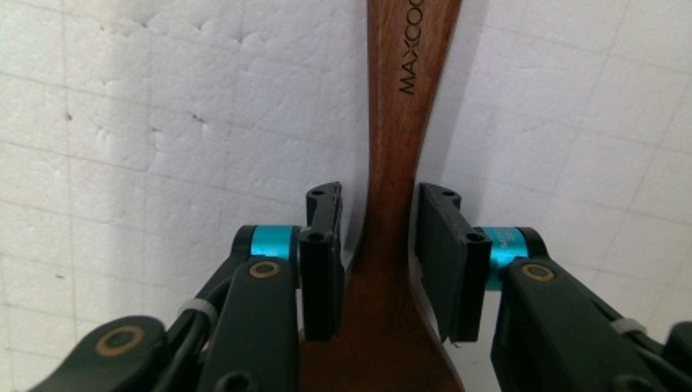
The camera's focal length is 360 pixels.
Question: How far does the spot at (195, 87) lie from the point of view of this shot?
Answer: 98 millimetres, roughly.

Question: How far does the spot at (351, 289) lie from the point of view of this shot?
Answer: 89 millimetres, roughly.

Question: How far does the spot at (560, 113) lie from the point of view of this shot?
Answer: 97 millimetres, roughly.

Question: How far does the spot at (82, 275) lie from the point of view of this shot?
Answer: 117 millimetres, roughly.

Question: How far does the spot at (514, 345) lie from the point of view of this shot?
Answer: 65 millimetres, roughly.

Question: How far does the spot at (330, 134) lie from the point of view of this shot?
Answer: 101 millimetres, roughly.

